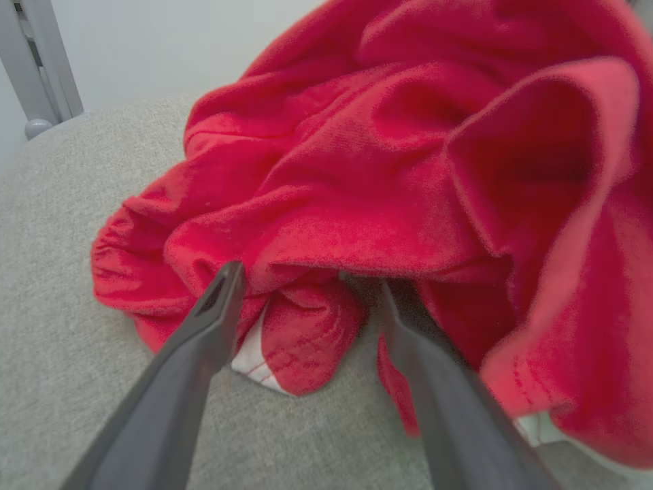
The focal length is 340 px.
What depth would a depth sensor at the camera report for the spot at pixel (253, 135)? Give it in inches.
About 4.5 inches.
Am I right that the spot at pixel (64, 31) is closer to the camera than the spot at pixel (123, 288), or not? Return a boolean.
False
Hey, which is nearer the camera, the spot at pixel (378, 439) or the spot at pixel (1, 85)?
The spot at pixel (378, 439) is nearer.
